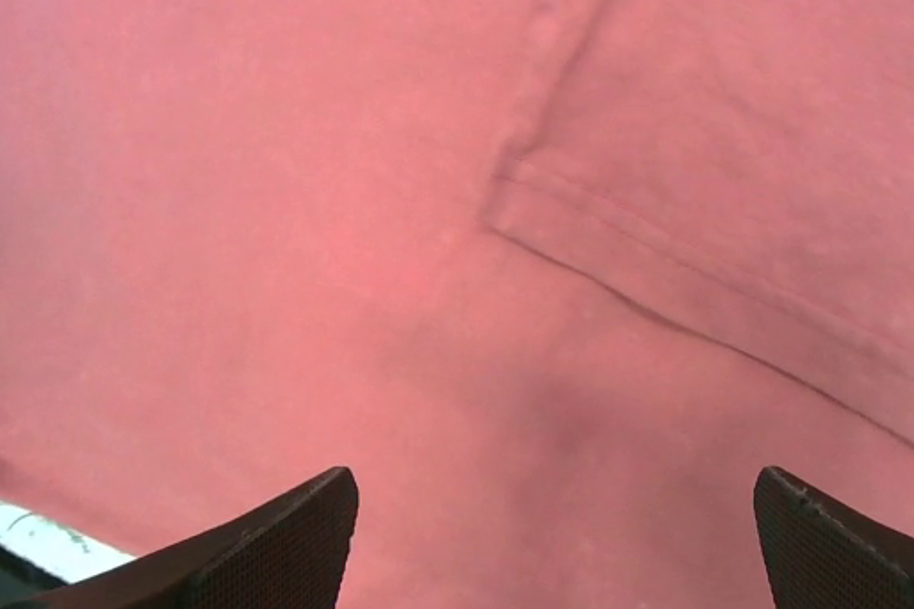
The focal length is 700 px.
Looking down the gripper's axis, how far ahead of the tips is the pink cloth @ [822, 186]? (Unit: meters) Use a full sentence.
Depth-wise, along the approach, the pink cloth @ [822, 186] lies in front of the fingers by 0.073 meters.
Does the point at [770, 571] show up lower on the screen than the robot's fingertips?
Yes.
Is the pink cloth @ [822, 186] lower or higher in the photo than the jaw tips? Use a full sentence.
In the photo, the pink cloth @ [822, 186] appears higher than the jaw tips.
